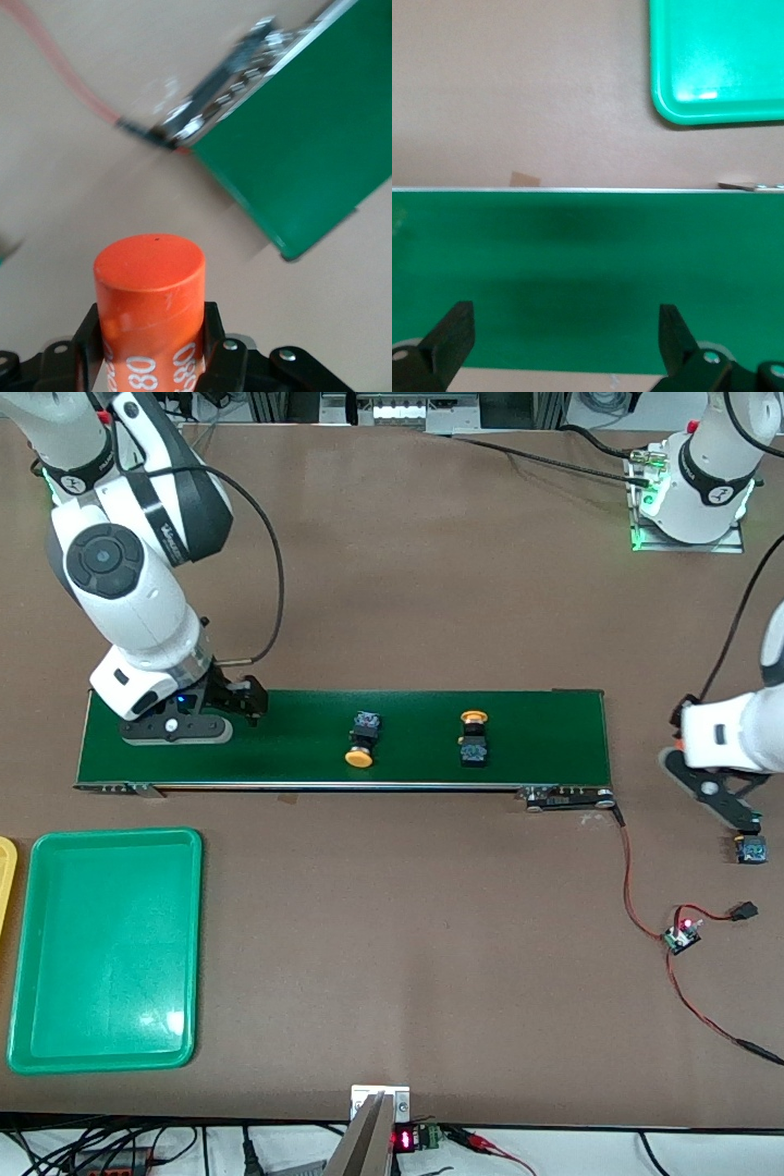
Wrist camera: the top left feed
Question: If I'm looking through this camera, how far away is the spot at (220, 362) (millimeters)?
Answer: Around 103 millimeters.

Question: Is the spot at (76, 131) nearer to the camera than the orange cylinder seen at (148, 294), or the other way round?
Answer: That's the orange cylinder seen at (148, 294).

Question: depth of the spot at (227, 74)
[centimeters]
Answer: It's about 24.5 centimeters away.

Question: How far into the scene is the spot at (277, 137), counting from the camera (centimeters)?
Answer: I'd say 25.8 centimeters.

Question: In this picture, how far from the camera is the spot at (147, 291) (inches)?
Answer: Estimated at 4.3 inches.

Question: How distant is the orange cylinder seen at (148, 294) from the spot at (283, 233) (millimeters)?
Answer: Best guess: 205 millimeters.

